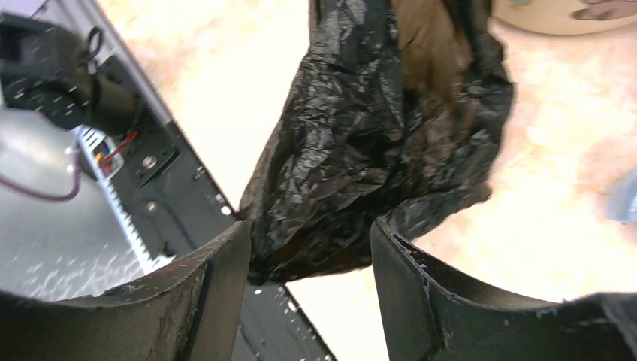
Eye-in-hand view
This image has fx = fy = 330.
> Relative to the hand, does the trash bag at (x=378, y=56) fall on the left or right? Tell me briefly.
Right.
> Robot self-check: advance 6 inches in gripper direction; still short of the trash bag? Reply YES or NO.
NO
